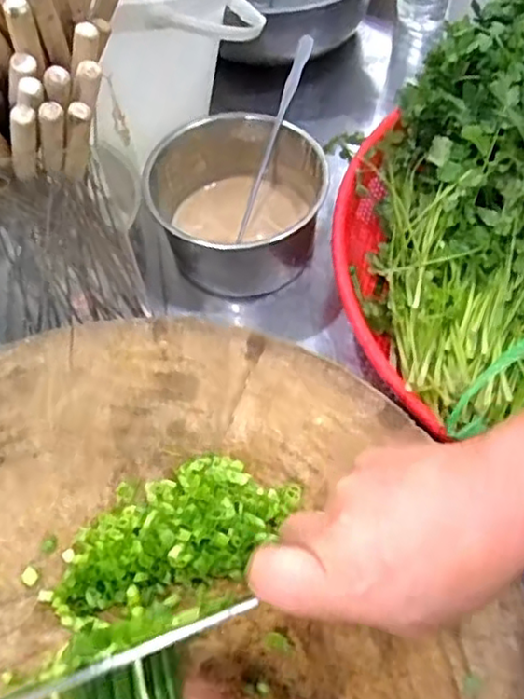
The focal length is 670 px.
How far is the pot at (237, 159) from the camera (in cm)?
59.8
